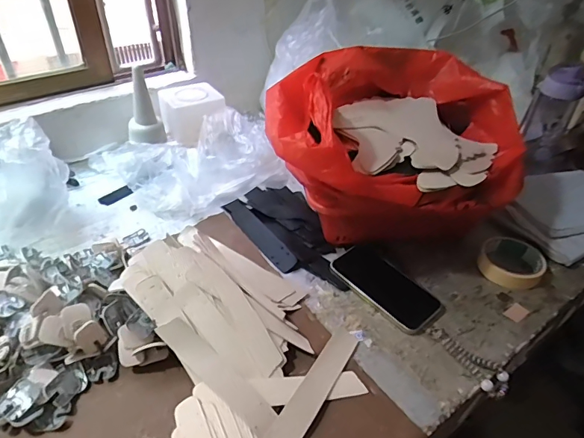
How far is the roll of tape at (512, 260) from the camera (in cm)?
67.1
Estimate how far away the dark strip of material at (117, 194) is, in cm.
78.6
